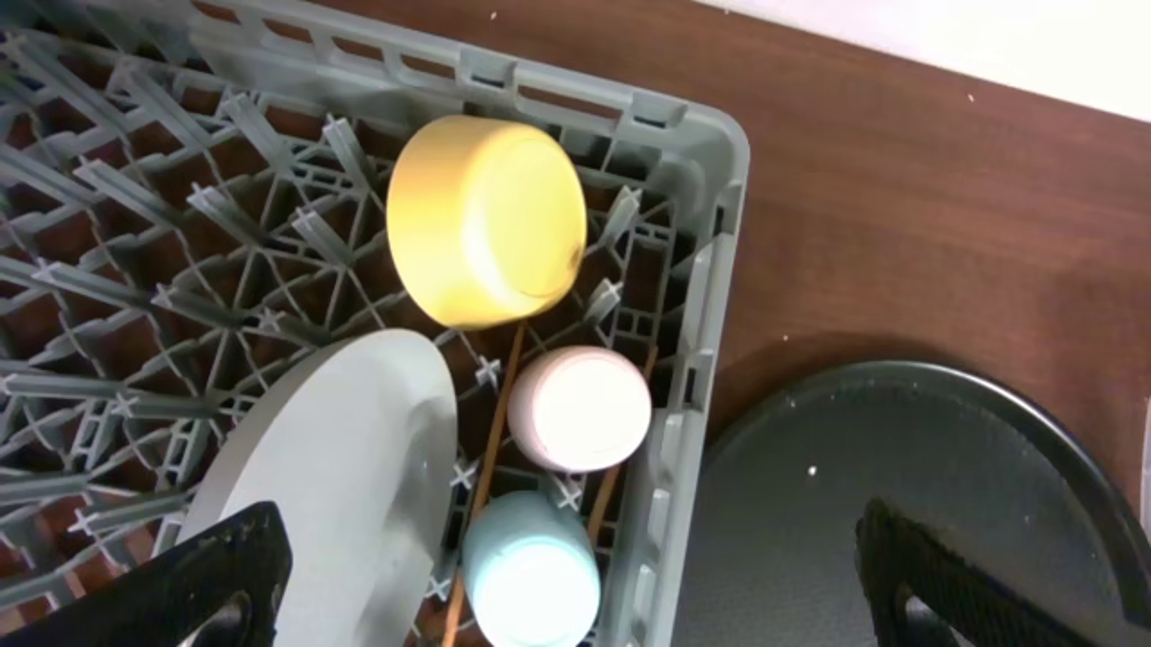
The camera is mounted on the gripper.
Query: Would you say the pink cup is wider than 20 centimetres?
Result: No.
